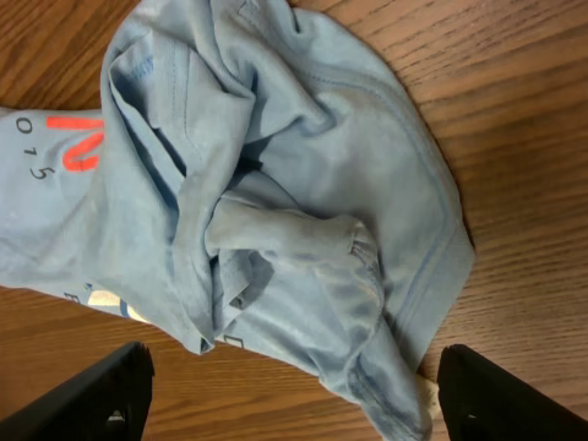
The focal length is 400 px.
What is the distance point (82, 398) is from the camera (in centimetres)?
6.7

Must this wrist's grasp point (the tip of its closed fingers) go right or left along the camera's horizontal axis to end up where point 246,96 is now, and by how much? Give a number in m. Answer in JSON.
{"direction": "left", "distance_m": 0.020}

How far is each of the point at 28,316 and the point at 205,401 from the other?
0.628 feet

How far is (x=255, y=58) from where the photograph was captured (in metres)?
0.17

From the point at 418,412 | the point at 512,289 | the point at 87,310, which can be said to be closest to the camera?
the point at 512,289

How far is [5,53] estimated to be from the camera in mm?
262

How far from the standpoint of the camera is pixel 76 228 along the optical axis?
263 mm

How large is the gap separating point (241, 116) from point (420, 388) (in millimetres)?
183

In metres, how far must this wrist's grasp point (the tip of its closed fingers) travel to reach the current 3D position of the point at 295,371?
0.18

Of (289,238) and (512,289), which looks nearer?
(289,238)

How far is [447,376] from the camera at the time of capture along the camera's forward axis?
0.299 feet

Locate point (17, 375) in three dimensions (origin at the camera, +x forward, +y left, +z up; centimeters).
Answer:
(41.3, 28.9, -16.2)

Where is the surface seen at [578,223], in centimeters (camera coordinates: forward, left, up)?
(17.3, -12.5, -0.1)

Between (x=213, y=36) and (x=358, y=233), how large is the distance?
0.11 meters

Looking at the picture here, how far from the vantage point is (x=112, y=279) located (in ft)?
0.83

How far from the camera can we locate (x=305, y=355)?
0.25 m

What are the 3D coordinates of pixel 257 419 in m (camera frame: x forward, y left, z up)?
(0.297, 0.027, -0.149)

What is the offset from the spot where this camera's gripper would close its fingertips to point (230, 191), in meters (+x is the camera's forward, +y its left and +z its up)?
(0.088, 0.029, 0.048)

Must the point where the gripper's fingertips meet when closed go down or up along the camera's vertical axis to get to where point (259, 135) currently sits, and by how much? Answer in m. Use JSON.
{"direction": "up", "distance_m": 0.075}

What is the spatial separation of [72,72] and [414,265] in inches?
9.28

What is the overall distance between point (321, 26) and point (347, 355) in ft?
0.57

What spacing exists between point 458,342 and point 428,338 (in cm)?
1.6

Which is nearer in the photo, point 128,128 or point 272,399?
point 128,128

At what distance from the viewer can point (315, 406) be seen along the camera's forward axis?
0.27m

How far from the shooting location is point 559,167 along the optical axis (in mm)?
169

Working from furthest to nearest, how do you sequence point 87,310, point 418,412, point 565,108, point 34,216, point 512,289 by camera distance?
point 87,310, point 34,216, point 418,412, point 512,289, point 565,108
